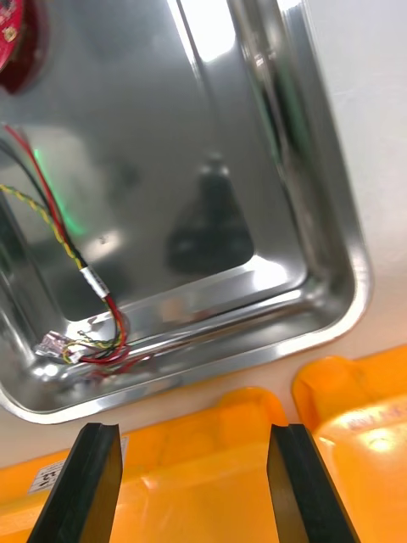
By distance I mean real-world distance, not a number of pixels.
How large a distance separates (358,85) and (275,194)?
0.256ft

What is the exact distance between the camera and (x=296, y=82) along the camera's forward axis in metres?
0.17

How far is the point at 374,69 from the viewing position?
19.2 cm

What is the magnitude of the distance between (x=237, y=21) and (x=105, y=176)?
0.12m

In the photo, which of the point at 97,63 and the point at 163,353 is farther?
the point at 163,353

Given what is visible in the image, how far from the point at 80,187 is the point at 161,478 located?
0.18 m

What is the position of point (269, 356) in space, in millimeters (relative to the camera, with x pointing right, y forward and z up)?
(45, 208, -53)

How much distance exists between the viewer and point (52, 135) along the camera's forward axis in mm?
208

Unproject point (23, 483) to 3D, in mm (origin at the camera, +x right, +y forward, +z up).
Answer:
(-129, 247, -158)

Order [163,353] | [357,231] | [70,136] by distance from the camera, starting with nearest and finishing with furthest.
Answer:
1. [357,231]
2. [70,136]
3. [163,353]

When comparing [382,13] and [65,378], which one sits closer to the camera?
[382,13]

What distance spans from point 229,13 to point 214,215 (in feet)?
0.37

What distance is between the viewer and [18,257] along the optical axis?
0.23 meters

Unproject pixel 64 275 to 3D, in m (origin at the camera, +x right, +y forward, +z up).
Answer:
(-0.092, 0.231, -0.003)

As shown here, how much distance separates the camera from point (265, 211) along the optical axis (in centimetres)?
21.4

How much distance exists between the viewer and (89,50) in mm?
195

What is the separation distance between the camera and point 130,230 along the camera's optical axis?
221 mm

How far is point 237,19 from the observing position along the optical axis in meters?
0.19

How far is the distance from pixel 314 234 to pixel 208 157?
0.08m

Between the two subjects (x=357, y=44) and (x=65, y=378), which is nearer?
(x=357, y=44)

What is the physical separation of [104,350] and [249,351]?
0.350 feet

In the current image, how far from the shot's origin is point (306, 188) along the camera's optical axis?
0.656 feet

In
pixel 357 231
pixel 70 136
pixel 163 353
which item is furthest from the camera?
pixel 163 353
